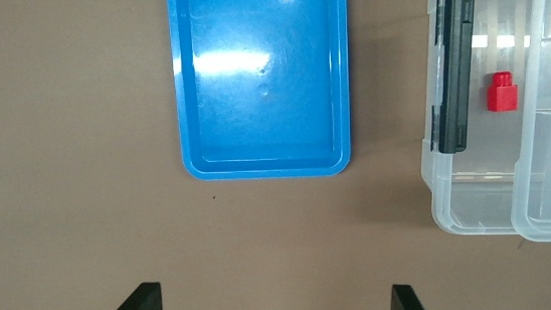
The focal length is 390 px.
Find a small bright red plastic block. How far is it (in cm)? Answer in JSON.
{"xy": [502, 93], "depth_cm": 56.5}
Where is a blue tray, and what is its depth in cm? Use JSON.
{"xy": [258, 19], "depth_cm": 59.7}
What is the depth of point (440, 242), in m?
0.648
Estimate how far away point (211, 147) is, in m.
0.635
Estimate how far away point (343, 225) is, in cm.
64.9
